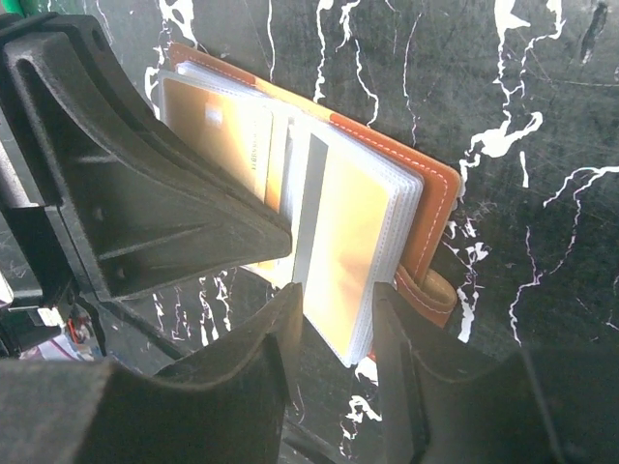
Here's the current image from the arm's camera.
Q1. Work out which of the point at <48, 288> and the point at <382, 182> is closer to the camera.
[A] the point at <48, 288>
[B] the point at <382, 182>
A1. [B]

Q2. depth of the point at <583, 293>
[A] 12.5 cm
[B] 7.0 cm
[C] 22.6 cm
A2. [A]

Q3. What's the range from the camera to the point at <10, 440>?
[A] 6.3 cm
[B] 3.1 cm
[C] 25.4 cm
[D] 12.7 cm
A3. [B]

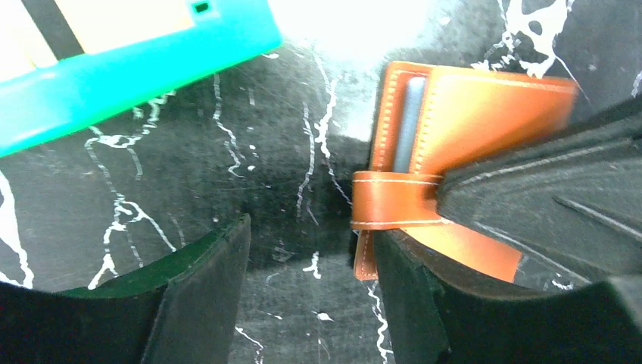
Q4. Work out which of the point at <575, 204> and the point at <447, 159> is closer to the camera.
[A] the point at <447, 159>
[B] the point at <575, 204>
A4. [B]

Q5. depth of the point at <289, 207>
[A] 15.2 cm
[B] 23.8 cm
A5. [A]

Q6. What's the range from the camera to the point at <251, 114>?
[A] 6.6 cm
[B] 13.4 cm
A6. [B]

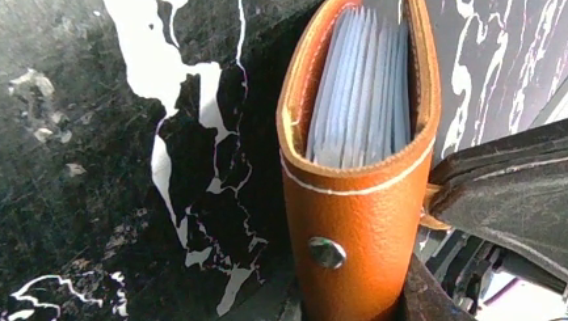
Q7. Work out which of the point at <66, 68> and the point at <226, 54> is closer to the camera.
[A] the point at <66, 68>
[B] the point at <226, 54>
A7. [A]

Q8. depth of the point at <249, 205>
[A] 6.3 cm
[B] 30.2 cm
[C] 65.9 cm
[D] 13.8 cm
A8. [D]

Q9. What's the range from the camera to the point at <354, 153>?
[A] 32.7 cm
[B] 17.4 cm
[C] 9.3 cm
[D] 61.2 cm
A9. [C]

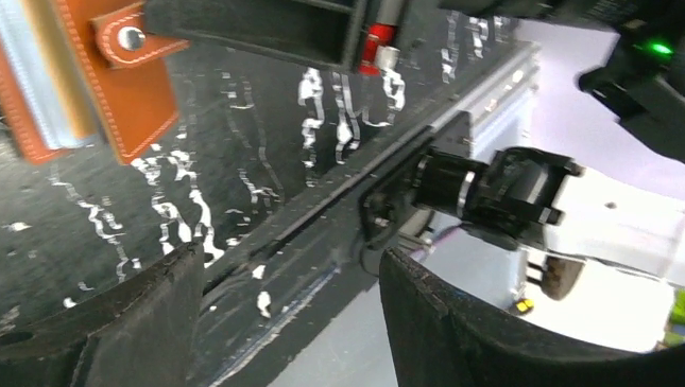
Q10. Work out which of the point at <586, 64> and the point at <652, 24> is closer to the camera.
[A] the point at <652, 24>
[B] the point at <586, 64>
A10. [A]

Q11. depth of the point at <565, 217>
[A] 59.5 cm
[B] 38.9 cm
[C] 91.1 cm
[D] 139.4 cm
A11. [B]

Q12. What's the range from the camera to the point at <244, 173>?
[A] 11.5 cm
[B] 32.4 cm
[C] 19.3 cm
[D] 54.5 cm
A12. [B]

